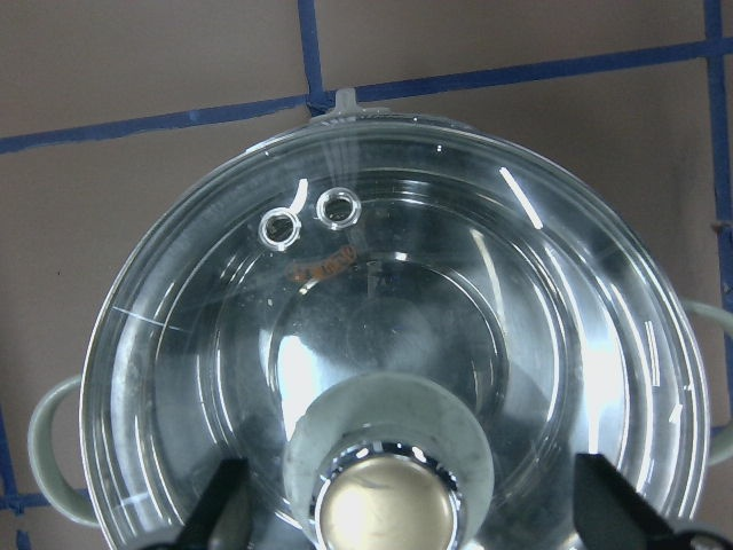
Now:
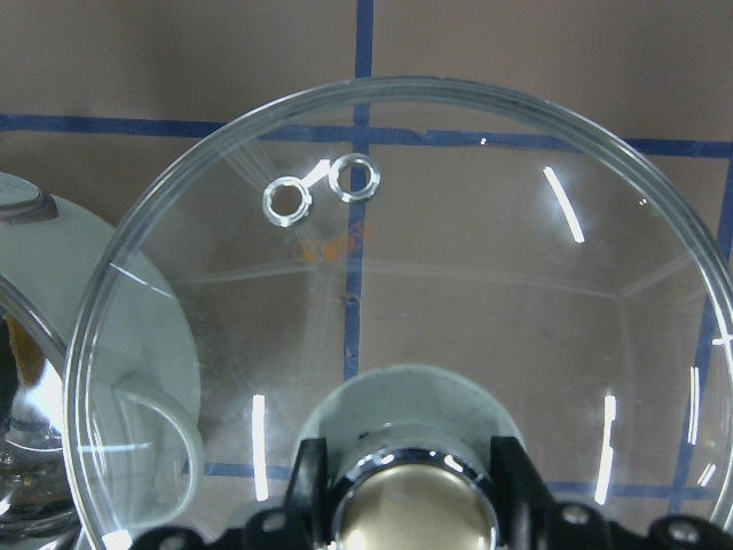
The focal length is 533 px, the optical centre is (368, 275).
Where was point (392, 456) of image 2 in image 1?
moved
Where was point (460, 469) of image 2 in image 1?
moved
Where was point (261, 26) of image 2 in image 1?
out of view
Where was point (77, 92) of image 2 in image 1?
[413, 53]
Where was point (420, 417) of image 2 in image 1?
moved
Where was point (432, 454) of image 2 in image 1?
moved
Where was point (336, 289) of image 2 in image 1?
[705, 217]
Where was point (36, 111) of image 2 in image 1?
[370, 80]
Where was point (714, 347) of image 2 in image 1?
out of view
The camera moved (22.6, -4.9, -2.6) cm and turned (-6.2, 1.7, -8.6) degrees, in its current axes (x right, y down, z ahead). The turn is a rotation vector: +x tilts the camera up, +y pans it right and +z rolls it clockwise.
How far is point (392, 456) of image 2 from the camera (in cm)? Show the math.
Same point in image 1: it moved, so can't triangulate
Depth ~ 12.9 cm
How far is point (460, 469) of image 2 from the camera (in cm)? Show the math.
Same point in image 1: it moved, so can't triangulate
Depth ~ 12.7 cm
